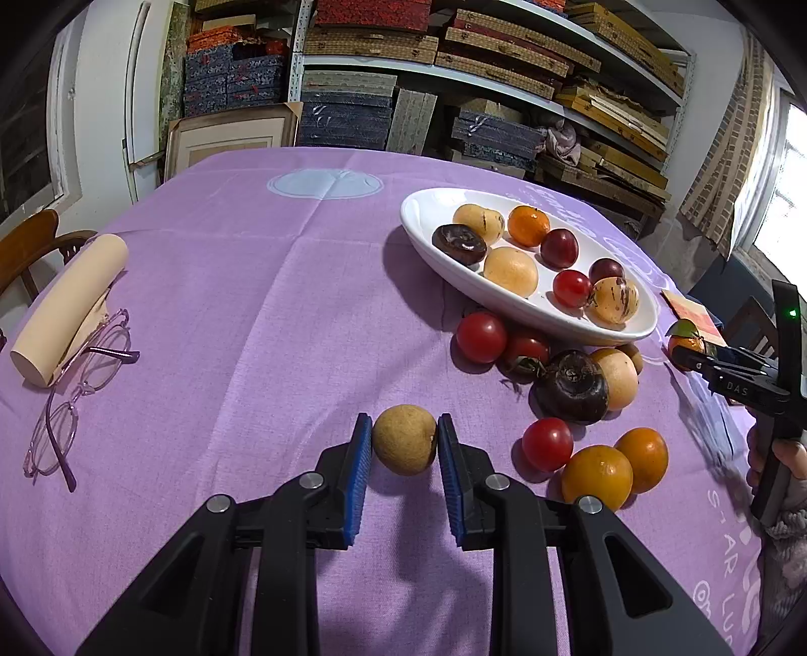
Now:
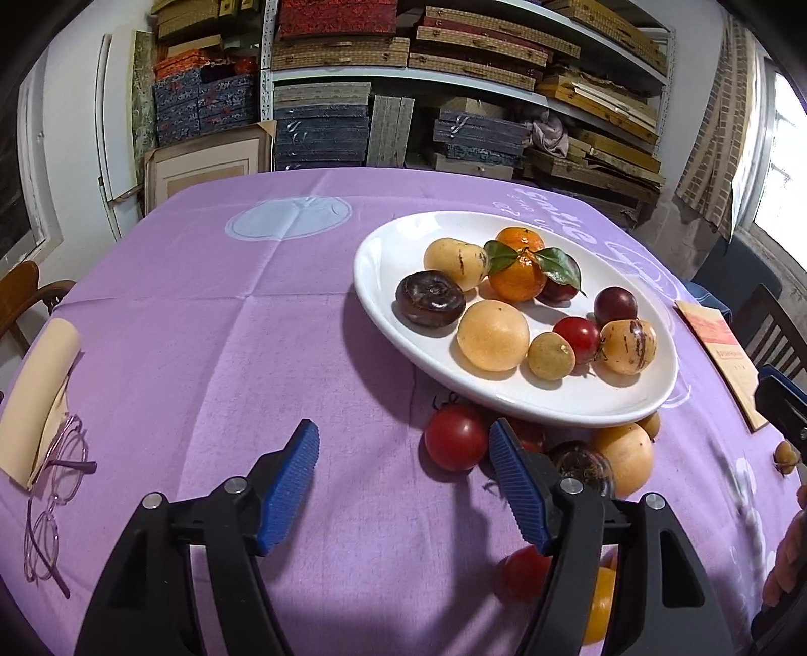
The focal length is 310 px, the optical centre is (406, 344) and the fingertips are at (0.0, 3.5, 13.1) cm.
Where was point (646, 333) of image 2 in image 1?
[629, 287]
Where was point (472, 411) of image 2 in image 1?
[496, 318]
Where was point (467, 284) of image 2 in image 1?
[488, 238]
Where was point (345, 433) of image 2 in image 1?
[391, 335]
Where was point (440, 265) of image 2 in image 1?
[467, 221]
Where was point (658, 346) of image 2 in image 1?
[640, 301]
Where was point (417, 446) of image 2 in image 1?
[449, 344]
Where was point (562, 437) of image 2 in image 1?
[563, 347]
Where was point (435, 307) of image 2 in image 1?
[464, 248]
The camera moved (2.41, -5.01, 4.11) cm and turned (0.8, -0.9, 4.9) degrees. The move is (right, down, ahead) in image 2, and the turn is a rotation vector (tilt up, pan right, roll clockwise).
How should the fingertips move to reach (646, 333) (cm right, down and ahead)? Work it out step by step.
Match in image 1: (629, 287)
Lens distortion: too large to triangulate
Estimated depth ≈ 15.4 cm
Right of the camera ≈ 15.3 cm
Down from the camera ≈ -0.7 cm
Offset = (right, down, depth) - fingertips = (15.3, -0.7, 15.4) - (0.0, 3.5, 13.1) = (15.3, -4.2, 2.3) cm
Would the fingertips close on that exact spot? no
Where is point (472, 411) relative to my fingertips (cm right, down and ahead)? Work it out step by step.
Match in image 1: (496, 318)
Lens distortion: small
With the camera's turn undone = (496, 318) rotated by (-0.8, 0.9, -4.9) degrees = (499, 314)
Disparity in y = 314 - 411 = -97 px
Pixels from centre = 314 - 344 = -30 px
Depth = (focal length * move down - pixels from centre * move ahead) / disparity = (310 * (-5.01) - (-30) * 4.11) / (-97) = (-1553.1 - (-123.3)) / (-97) = -1429.8 / (-97) = 14.7 cm
Right of the camera ≈ 3.3 cm
Down from the camera ≈ 3.3 cm
Offset = (right, down, depth) - fingertips = (3.3, 3.3, 14.7) - (0.0, 3.5, 13.1) = (3.3, -0.2, 1.6) cm
Would the fingertips close on that exact spot? no
